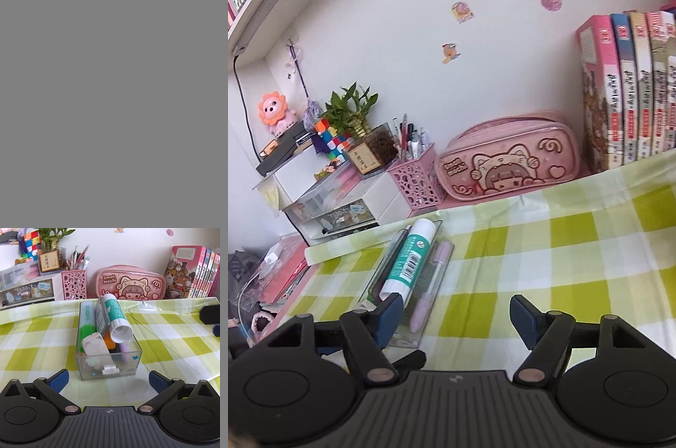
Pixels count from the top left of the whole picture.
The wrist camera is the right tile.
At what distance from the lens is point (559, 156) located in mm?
339

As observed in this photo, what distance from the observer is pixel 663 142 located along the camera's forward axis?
0.198 metres

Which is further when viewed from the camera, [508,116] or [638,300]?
[508,116]

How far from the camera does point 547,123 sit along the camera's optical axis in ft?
1.047

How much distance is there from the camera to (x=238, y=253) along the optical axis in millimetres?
978

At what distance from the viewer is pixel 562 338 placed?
2.81 inches

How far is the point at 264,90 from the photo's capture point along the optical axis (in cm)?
42.2

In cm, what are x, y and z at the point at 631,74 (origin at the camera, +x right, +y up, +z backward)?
(17.4, 15.0, -17.4)

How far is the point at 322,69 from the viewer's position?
0.413 meters

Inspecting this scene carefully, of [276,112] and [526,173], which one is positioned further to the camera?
[276,112]

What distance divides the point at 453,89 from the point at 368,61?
0.173 meters

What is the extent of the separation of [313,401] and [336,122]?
464 mm

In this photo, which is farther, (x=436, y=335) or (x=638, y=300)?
(x=436, y=335)

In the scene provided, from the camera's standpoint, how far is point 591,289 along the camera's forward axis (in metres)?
0.206

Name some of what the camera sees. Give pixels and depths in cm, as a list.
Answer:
- box [381, 275]: 25.7 cm
- glue stick [406, 262]: 26.4 cm

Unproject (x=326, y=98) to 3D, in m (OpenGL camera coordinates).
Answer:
(-0.265, 0.269, -0.451)

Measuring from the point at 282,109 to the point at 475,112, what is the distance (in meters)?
0.404

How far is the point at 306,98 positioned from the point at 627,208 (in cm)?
62.2
